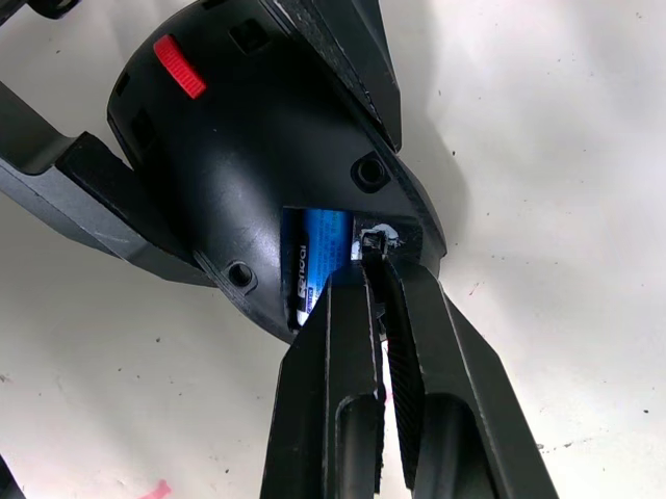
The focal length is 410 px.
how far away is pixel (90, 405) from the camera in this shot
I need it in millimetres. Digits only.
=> 139
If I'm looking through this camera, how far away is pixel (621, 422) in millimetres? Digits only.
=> 123
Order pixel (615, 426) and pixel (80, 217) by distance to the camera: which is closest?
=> pixel (80, 217)
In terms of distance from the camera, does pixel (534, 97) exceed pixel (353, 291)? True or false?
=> true
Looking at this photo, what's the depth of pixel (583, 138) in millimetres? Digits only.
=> 120
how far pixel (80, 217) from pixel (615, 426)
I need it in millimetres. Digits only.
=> 159
